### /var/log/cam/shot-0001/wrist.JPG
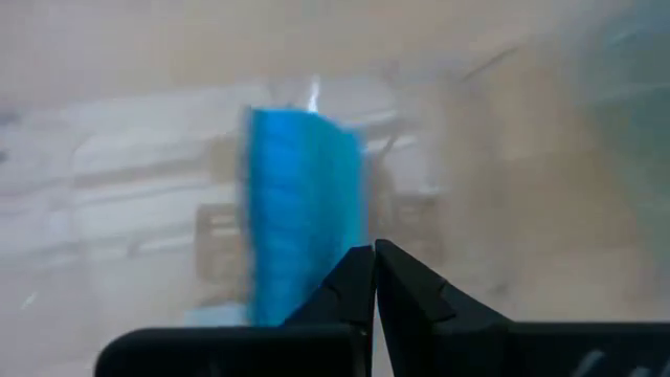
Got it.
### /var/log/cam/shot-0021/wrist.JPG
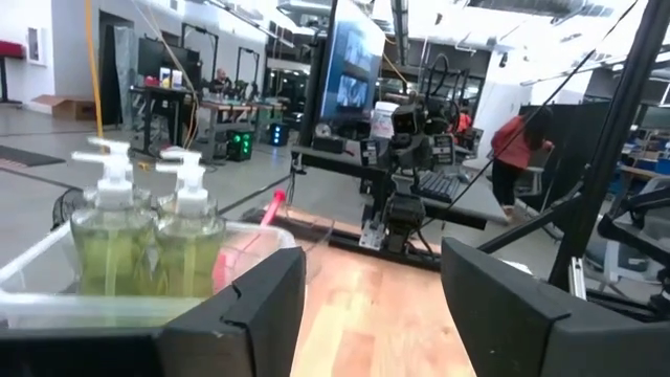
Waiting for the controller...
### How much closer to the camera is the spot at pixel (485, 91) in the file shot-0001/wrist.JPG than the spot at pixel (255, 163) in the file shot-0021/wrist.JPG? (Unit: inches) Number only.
198.3

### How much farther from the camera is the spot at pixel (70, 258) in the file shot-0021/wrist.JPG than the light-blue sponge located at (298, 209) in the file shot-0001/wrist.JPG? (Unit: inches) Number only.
8.6

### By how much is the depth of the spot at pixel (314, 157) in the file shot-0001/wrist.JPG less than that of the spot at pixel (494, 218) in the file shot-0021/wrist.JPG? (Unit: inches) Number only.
38.2

